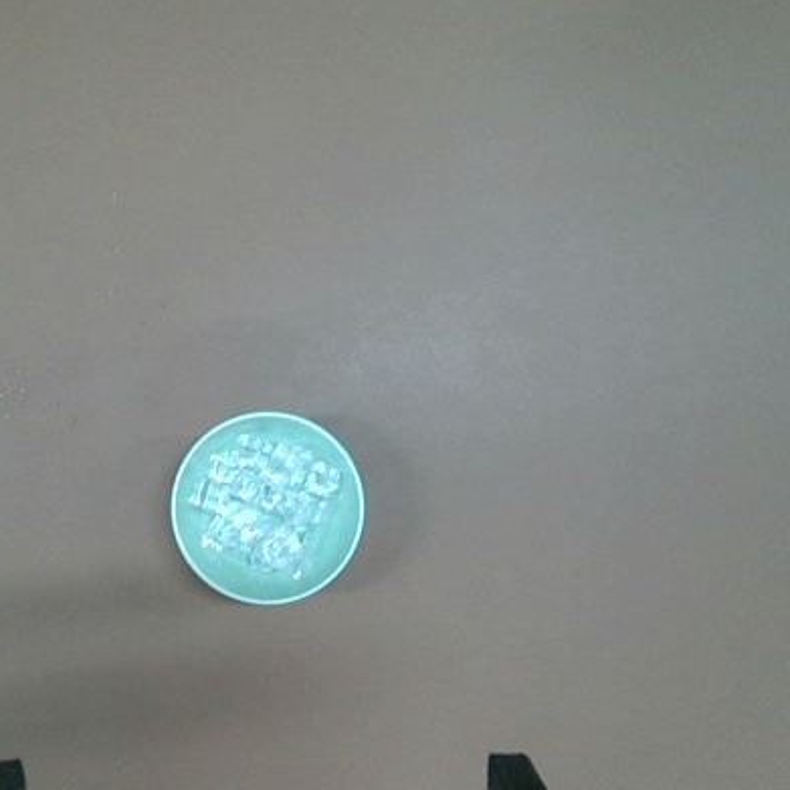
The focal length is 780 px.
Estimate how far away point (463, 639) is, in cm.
60.4
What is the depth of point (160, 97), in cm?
58.3
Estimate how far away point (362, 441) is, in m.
0.596
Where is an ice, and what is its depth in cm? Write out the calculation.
Location: (265, 502)
Endpoints: (205, 476), (320, 526)
Span in the image = √((320 - 205)² + (526 - 476)²) = 125 px
True span ≈ 9.1 cm
Distance = focal length · true span / span in the image = 780 · 9.1 / 125 = 56.8 cm
